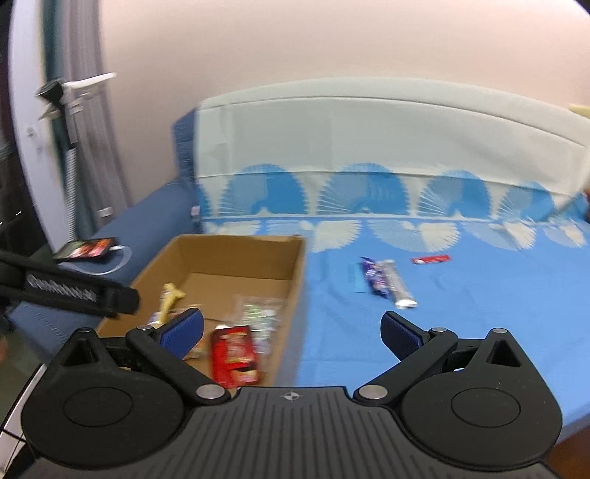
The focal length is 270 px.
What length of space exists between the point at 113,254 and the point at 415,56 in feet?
3.383

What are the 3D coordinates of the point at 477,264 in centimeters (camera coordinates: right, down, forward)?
(44.9, 4.4, 56.5)

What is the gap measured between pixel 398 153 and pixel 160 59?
939 millimetres

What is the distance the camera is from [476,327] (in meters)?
0.418

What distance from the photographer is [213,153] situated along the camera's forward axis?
2.540 ft

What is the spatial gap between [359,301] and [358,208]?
1.130 ft

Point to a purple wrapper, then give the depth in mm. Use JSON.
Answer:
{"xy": [374, 276], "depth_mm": 567}

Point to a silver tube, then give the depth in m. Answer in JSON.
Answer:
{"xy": [398, 283], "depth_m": 0.544}

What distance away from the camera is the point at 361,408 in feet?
0.168

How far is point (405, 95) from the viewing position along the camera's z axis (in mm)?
652

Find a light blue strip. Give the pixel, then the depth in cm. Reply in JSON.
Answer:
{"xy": [354, 279], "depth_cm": 58.8}

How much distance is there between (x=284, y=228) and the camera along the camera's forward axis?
805 millimetres

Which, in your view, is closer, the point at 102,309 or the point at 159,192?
the point at 102,309

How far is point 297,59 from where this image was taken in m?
0.763

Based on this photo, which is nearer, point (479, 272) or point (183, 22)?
point (479, 272)

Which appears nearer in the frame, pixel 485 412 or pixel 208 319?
pixel 485 412

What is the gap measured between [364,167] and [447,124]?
0.950 feet

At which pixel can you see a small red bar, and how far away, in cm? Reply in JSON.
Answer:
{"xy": [431, 259], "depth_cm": 60.9}

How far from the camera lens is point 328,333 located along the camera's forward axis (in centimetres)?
47.2

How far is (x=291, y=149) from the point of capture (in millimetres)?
753

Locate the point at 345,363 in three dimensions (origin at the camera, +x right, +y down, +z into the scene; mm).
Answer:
(84, 188, 411)
